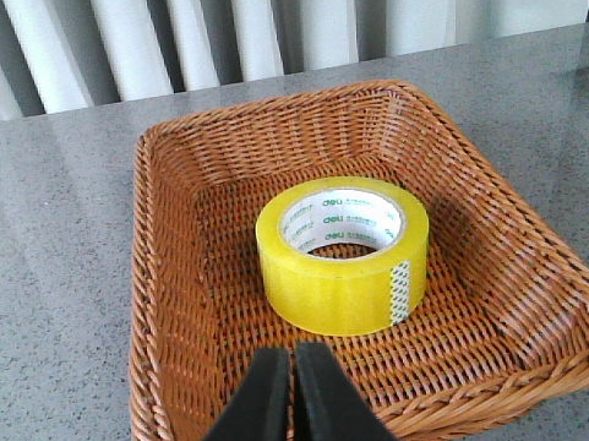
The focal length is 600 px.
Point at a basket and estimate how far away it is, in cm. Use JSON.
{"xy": [514, 326], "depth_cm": 35.0}
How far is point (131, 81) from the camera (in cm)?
69.5
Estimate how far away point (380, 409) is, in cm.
26.2
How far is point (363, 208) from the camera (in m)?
0.415
